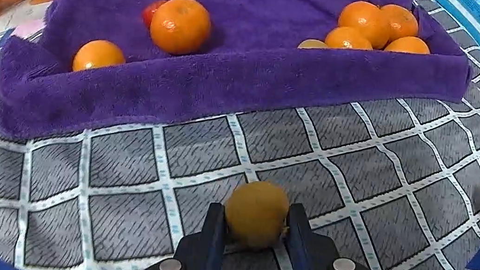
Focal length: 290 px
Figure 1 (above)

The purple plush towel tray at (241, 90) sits 0.154 meters from the camera.
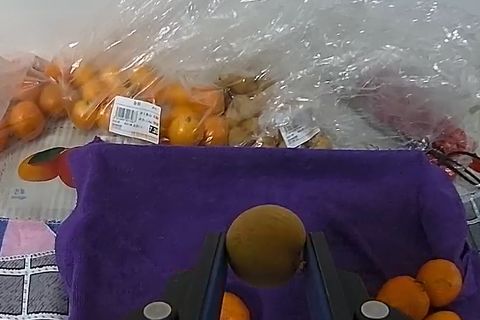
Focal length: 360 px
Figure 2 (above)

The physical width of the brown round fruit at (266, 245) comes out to 0.026 meters.
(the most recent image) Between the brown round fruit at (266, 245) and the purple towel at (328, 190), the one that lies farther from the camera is the purple towel.
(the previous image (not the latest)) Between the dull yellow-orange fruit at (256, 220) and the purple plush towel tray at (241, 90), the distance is 0.074 meters.
